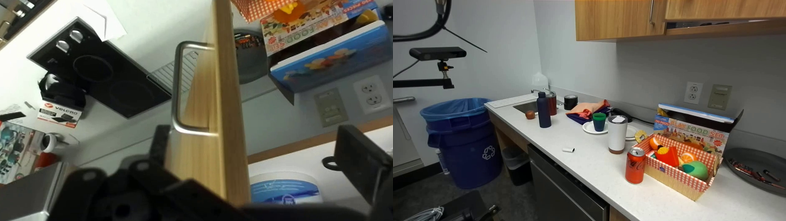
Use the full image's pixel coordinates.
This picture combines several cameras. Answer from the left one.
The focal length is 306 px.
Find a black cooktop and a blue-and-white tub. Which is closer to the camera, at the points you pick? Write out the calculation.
Black cooktop: pixel (102, 67), depth ~ 114.1 cm
Blue-and-white tub: pixel (283, 188), depth ~ 57.2 cm
Compare the depths: 57.2 < 114.1
Answer: blue-and-white tub
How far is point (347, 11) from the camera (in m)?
0.76
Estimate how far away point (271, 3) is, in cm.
81.6
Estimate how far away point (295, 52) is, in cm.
82.2
